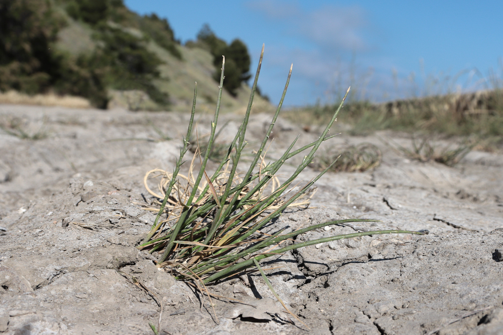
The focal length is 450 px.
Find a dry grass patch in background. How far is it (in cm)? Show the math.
Location: (435, 151)
Opposite edges: (386, 143), (468, 152)
Apparent span = sqrt((468 - 386)^2 + (152 - 143)^2) = 82 px
Physical span ≈ 23.0 cm
Depth = focal length * physical span / apparent span = 450 * 23.0 / 82 = 126.2 cm
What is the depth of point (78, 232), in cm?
70.7
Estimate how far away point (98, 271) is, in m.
0.653
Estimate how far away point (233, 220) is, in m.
0.686
